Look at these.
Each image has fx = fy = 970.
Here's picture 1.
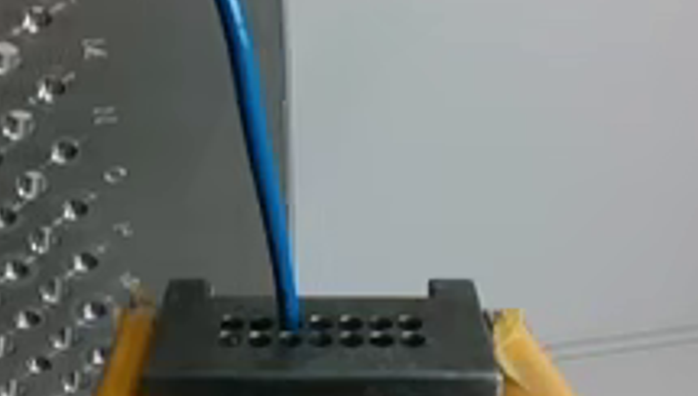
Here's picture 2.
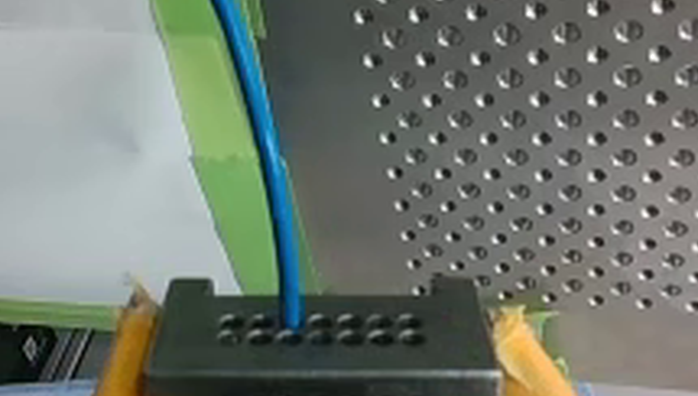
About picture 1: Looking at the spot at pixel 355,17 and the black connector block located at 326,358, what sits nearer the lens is the black connector block located at 326,358.
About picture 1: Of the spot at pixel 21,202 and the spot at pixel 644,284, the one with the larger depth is the spot at pixel 644,284.
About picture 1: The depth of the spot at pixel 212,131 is 10.7 inches.
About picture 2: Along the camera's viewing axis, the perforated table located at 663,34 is 13.2 inches out.
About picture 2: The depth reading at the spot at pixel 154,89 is 15.9 inches.
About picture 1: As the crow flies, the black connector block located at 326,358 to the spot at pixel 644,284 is 49.6 inches.
